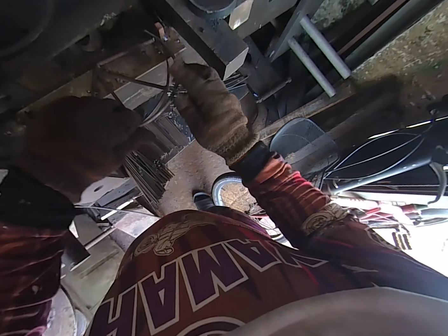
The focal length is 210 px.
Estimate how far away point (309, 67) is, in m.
0.735
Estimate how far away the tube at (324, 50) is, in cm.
65.4
